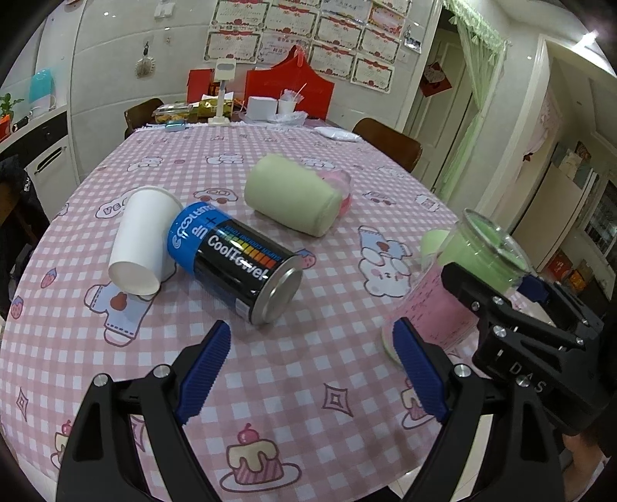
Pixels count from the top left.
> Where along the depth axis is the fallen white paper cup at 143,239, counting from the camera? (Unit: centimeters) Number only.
16.3
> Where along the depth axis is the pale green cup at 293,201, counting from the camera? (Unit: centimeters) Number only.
25.8
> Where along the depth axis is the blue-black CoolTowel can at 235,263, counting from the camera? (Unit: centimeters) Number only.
16.0
